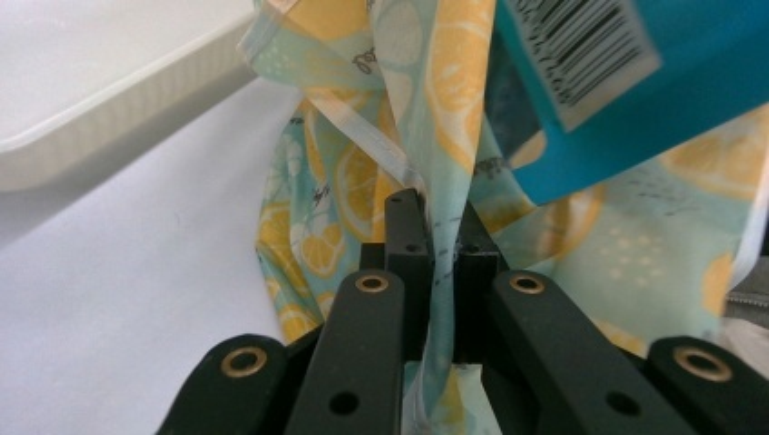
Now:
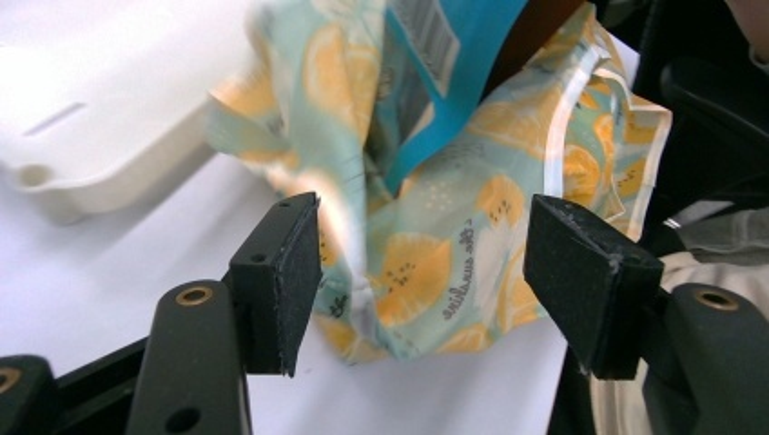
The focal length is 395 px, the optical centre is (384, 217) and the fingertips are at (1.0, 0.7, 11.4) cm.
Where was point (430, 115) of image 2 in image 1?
[539, 148]
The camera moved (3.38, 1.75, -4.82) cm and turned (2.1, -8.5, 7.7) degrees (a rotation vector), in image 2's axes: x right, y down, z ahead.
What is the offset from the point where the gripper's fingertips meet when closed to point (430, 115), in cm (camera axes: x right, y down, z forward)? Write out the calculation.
Match in image 1: (539, 148)
Lens distortion: small
With the camera's turn undone = (539, 148) rotated by (-2.1, 8.5, -7.7) degrees = (599, 133)
Disparity in x = 599 - 430 = 169 px
Pixels from centre = 599 - 384 = 215 px
Depth = (focal length · move right - pixels from centre · move ahead) / disparity = (395 · 3.38 - 215 · (-4.82)) / 169 = (1335.1 - (-1036.3)) / 169 = 2371.4 / 169 = 14.0 cm
Right of the camera = (x - centre x) · depth / focal length = (430 - 384) · 14.0 / 395 = 1.6 cm
Down from the camera = (y - centre y) · depth / focal length = (115 - 217) · 14.0 / 395 = -3.6 cm
Offset = (right, down, depth) - fingertips = (1.6, -3.6, 14.0) - (1.0, 0.7, 11.4) = (0.6, -4.3, 2.6) cm
Would closing now pinch that exact spot? no
